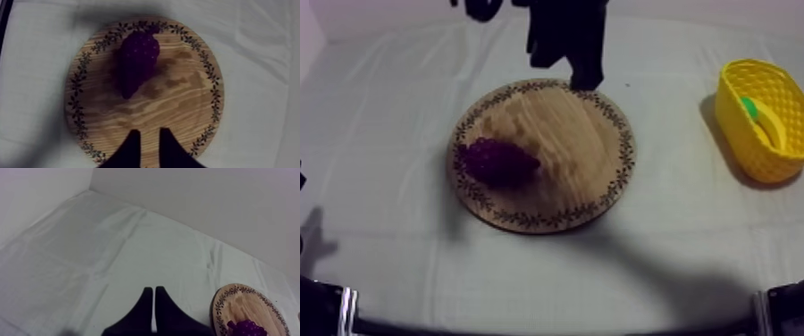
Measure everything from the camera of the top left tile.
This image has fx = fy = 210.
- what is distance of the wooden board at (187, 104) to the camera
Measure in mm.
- 395 millimeters, roughly.
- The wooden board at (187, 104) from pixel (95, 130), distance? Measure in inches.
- 7.0 inches
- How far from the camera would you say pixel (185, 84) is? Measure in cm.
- Roughly 39.5 centimeters from the viewpoint.
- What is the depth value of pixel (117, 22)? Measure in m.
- Depth: 0.351 meters.
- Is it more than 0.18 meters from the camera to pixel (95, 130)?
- Yes
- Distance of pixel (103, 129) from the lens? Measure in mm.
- That's 352 millimeters.
